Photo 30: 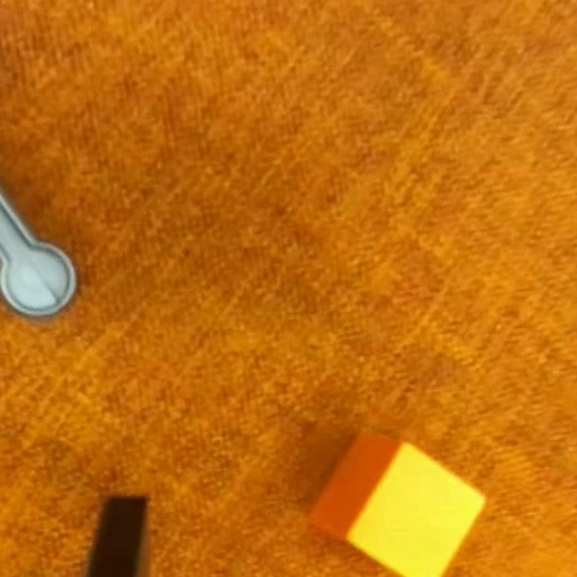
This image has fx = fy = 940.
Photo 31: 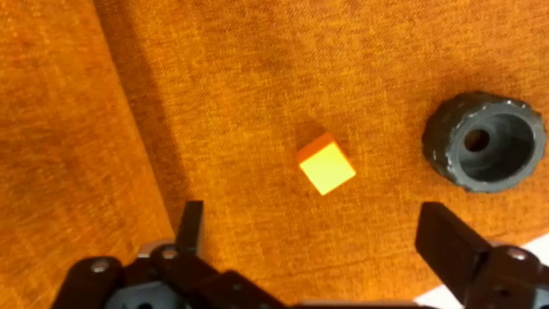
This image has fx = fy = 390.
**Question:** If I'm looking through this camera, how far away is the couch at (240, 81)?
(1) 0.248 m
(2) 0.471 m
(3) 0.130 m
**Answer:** 1

